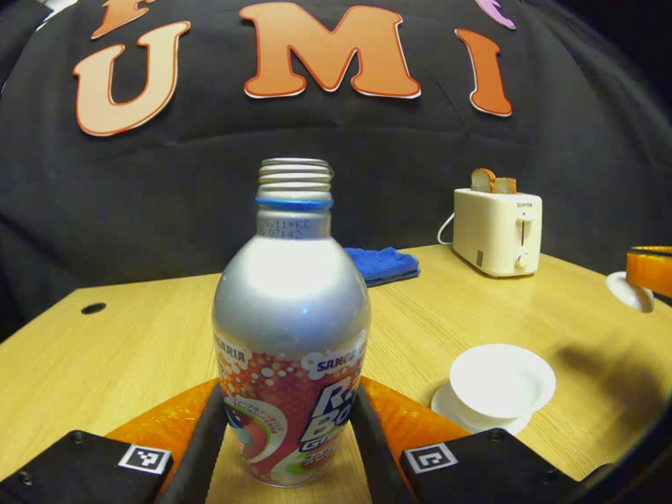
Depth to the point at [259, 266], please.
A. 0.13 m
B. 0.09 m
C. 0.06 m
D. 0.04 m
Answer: B
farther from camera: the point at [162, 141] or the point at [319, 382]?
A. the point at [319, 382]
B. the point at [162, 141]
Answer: B
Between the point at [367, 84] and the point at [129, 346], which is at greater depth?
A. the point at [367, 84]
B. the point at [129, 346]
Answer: A
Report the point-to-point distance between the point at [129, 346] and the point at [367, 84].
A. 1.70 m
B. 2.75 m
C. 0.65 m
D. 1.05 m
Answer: C
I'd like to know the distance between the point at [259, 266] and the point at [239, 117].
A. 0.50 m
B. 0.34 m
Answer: A
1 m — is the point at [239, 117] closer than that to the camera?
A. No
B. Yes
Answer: B
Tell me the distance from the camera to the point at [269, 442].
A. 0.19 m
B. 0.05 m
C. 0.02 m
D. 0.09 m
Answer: D
